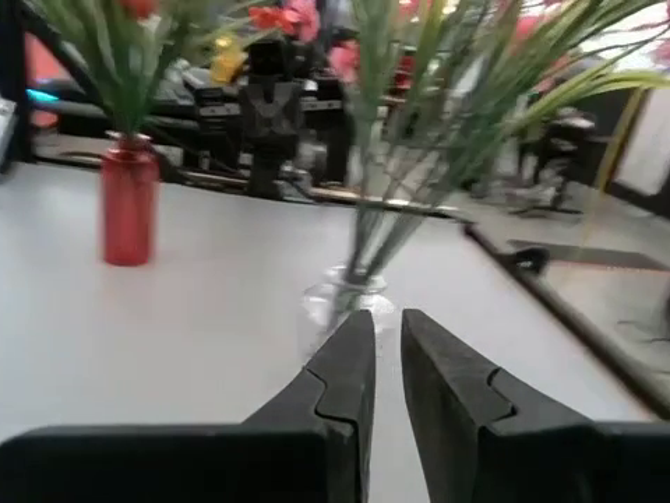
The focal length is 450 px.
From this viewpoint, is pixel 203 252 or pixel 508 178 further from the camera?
pixel 508 178

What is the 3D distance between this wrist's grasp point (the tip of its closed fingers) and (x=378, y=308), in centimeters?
21.0

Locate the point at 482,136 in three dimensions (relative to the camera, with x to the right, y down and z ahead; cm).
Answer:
(9.1, -7.1, 27.9)

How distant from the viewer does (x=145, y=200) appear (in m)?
0.469

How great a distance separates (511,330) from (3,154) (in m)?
0.699

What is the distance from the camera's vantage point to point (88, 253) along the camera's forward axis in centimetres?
48.1

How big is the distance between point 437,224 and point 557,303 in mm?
296

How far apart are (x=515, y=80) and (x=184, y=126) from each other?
0.846 meters

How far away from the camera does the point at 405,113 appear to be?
0.985ft

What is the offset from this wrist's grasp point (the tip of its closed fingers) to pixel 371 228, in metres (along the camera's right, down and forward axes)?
(0.015, -0.036, 0.220)

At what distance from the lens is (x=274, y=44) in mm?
544

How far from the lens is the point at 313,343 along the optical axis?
324mm

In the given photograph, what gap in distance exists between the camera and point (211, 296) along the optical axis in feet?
1.459

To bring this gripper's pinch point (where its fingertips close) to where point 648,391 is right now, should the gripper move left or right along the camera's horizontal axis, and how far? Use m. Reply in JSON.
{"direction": "right", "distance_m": 0.292}

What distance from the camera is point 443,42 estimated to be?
0.278 metres

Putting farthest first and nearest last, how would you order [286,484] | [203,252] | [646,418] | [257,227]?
1. [257,227]
2. [203,252]
3. [646,418]
4. [286,484]

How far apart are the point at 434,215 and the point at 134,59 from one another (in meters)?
0.601

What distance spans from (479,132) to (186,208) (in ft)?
1.572

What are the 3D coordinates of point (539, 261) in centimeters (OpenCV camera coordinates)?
(32.0, 1.7, 70.5)

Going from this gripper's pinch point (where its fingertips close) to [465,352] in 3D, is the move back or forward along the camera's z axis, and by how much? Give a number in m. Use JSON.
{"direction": "back", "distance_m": 0.029}

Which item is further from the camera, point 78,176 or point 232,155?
point 232,155

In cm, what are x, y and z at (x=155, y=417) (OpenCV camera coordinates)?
(-11.6, 10.7, 29.4)

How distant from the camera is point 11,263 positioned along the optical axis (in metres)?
0.435

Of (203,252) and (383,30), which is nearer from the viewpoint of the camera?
(383,30)

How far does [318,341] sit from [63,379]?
0.176 m

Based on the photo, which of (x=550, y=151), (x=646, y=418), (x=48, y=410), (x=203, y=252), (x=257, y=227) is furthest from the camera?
(x=550, y=151)

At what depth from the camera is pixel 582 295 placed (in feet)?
10.839
